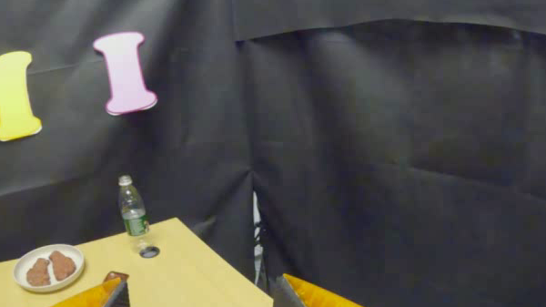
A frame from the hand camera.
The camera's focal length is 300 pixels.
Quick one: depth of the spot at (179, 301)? 49.3 centimeters
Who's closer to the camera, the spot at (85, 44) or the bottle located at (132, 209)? the bottle located at (132, 209)
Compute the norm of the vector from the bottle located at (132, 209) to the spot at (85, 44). 63.6 centimeters
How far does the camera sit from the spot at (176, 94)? 98.3 centimeters
